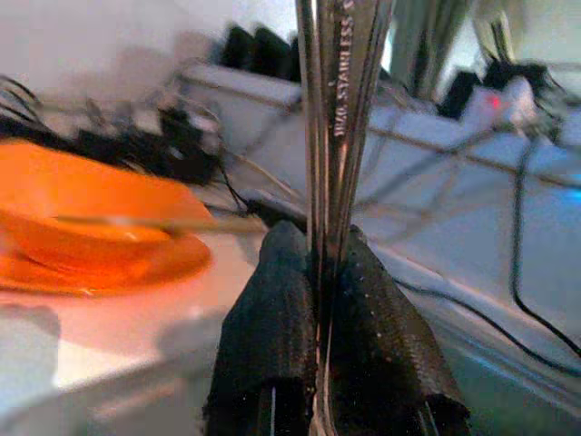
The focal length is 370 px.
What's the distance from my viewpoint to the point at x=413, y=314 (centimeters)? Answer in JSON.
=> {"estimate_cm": 6.5}
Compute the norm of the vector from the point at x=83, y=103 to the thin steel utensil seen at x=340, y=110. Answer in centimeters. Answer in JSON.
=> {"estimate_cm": 78.4}
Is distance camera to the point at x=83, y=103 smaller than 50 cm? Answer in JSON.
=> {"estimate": false}
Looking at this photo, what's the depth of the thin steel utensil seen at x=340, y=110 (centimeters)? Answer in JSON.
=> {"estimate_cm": 6.8}
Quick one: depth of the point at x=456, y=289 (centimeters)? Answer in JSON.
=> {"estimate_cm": 47.2}
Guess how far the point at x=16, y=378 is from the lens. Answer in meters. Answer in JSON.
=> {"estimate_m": 0.179}
